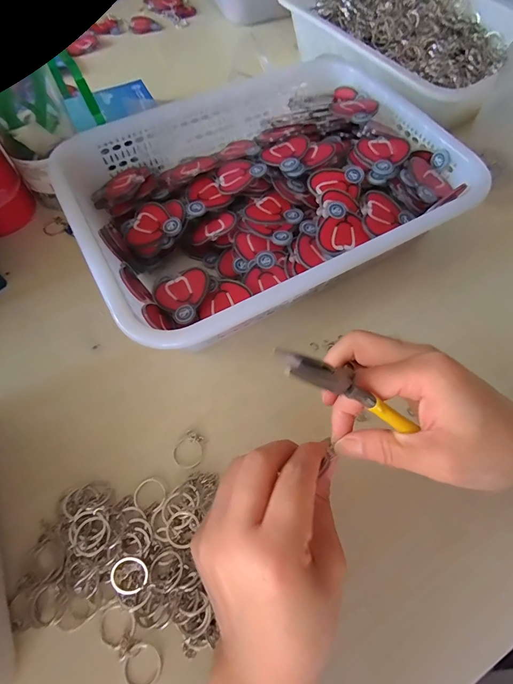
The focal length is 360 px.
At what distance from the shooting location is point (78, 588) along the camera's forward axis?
0.248 meters

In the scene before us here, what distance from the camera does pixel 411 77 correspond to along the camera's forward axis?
1.326 feet

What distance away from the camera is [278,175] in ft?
1.211

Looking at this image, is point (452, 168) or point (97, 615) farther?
point (452, 168)

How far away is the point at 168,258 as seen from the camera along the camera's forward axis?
0.386 meters

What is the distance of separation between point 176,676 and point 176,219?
1.167 ft

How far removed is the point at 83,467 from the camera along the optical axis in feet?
0.947

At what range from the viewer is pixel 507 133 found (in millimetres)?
419

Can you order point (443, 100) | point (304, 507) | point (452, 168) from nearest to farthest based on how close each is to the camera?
point (304, 507)
point (452, 168)
point (443, 100)

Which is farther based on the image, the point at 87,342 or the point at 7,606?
the point at 87,342

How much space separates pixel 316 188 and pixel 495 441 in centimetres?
26.7

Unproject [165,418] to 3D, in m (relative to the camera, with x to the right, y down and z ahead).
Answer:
(-0.079, 0.066, 0.312)

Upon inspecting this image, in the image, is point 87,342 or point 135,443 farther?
point 87,342

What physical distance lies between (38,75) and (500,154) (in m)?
0.512

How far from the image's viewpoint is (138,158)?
39.0cm

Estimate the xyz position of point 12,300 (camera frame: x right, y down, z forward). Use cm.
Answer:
(-27.4, -4.6, 40.2)

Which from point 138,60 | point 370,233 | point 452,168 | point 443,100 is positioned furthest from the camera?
point 138,60

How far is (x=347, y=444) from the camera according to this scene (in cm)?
20.0

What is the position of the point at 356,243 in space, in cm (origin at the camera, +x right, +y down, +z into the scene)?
(8.9, -8.8, 32.1)

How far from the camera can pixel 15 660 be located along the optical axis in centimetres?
22.8

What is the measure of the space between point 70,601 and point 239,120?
0.479m

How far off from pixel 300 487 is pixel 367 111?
0.386 m

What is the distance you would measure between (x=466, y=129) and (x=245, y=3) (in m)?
0.423
